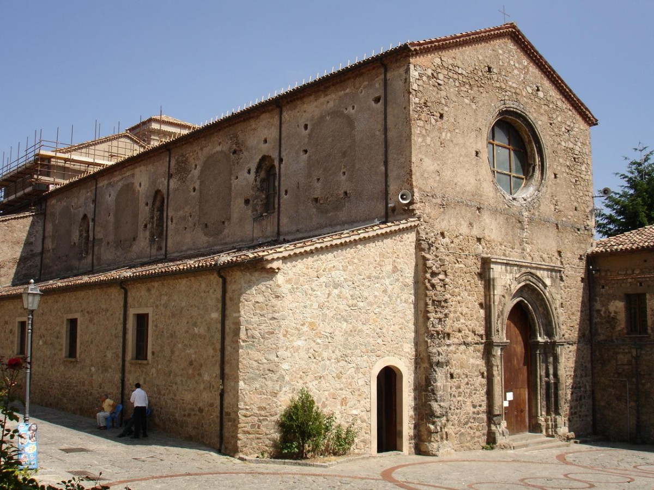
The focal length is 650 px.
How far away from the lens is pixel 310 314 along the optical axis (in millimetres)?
13586

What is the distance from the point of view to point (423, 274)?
50.6 ft

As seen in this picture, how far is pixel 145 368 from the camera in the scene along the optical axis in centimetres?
1666

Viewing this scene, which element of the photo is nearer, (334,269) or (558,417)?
(334,269)

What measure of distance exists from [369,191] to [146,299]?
6492 millimetres

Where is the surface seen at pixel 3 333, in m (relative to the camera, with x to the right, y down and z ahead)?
(-12.27, 3.36, 24.66)

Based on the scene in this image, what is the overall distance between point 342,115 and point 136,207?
37.0 ft

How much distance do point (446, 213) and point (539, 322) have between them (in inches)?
185

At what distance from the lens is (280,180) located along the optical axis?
18.9m

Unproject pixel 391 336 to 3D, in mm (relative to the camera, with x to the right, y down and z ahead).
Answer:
(1460, 2093, 14820)

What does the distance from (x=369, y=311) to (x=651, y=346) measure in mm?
9034

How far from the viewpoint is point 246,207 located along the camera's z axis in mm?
20016

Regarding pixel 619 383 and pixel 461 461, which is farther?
pixel 619 383

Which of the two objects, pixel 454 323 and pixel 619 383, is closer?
pixel 454 323

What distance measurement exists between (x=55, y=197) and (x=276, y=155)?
17.0 m

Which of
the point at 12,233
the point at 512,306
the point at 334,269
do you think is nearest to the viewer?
the point at 334,269

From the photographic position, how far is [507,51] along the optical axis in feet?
61.1

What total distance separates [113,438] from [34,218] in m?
19.7

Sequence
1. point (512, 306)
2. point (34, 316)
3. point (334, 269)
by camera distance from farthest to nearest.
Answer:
point (34, 316), point (512, 306), point (334, 269)

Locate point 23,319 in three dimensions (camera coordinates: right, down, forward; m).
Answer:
(-11.03, 2.73, 23.64)

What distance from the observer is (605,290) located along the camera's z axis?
1967 centimetres

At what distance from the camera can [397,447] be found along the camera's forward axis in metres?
15.0

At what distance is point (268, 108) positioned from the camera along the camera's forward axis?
19.4 metres
